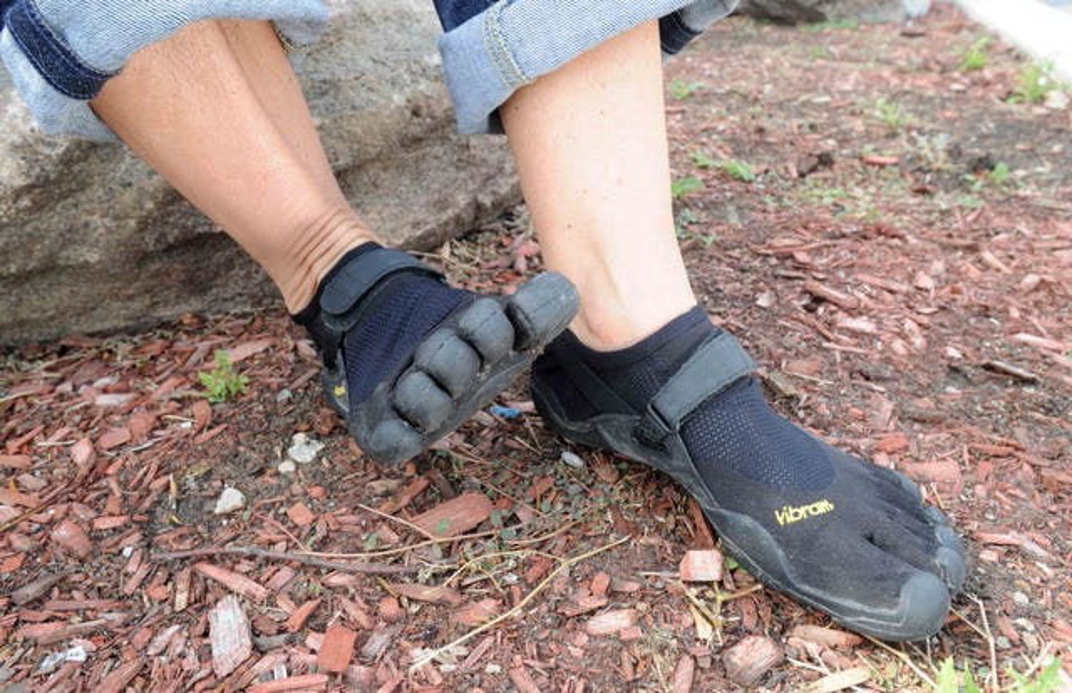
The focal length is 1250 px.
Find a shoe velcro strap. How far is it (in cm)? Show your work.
Pixel: (357, 290)
Edges: (320, 345), (401, 251)
Size in the image = √((401 - 320)² + (345 - 251)²) = 124 px
Actual size ≈ 7.2 cm
Distance = focal length · actual size / size in the image = 1250 · 7.2 / 124 = 72.6 cm
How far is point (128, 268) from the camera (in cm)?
92.4
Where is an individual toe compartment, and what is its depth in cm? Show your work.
Pixel: (449, 362)
Edges: (426, 338), (473, 385)
Size in the image = √((473 - 426)² + (385 - 338)²) = 66 px
Actual size ≈ 3.4 cm
Distance = focal length · actual size / size in the image = 1250 · 3.4 / 66 = 64.4 cm
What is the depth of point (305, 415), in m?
0.826
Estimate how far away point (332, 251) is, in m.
0.740
